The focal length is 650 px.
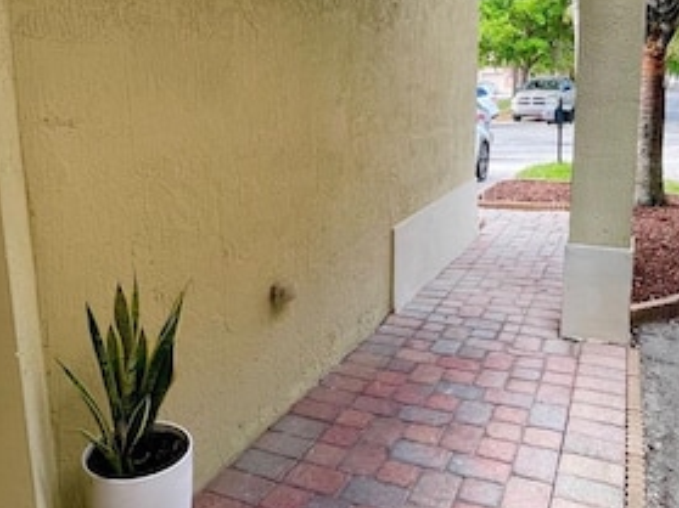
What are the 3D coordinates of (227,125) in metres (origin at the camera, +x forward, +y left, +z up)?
(2.47, 0.43, 0.50)

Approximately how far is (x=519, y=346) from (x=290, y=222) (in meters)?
1.70

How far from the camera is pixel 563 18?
1605cm

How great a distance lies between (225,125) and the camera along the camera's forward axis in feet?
8.05

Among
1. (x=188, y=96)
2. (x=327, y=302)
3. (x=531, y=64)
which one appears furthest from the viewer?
(x=531, y=64)

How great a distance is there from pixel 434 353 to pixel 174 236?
2043mm

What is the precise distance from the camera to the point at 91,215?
189cm

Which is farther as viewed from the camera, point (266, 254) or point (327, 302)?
point (327, 302)

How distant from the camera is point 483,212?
7621 millimetres

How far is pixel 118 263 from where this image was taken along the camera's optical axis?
2.02 meters

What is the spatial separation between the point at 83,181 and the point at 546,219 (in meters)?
6.04

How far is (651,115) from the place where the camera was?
662 cm

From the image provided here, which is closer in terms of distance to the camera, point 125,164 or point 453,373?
point 125,164

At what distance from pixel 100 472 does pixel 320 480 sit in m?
1.02

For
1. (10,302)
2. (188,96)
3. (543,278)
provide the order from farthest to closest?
(543,278) > (188,96) > (10,302)

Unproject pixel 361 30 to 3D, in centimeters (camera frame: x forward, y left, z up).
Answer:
(356, -12, 127)

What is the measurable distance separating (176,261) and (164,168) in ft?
1.09

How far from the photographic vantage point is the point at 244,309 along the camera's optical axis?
272cm

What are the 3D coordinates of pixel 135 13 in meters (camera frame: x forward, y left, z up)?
(1.96, 0.64, 0.76)

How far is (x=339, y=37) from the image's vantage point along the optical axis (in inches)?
130

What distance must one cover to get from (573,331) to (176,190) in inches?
107

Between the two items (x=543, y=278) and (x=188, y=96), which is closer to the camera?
(x=188, y=96)

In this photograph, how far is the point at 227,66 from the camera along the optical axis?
243cm
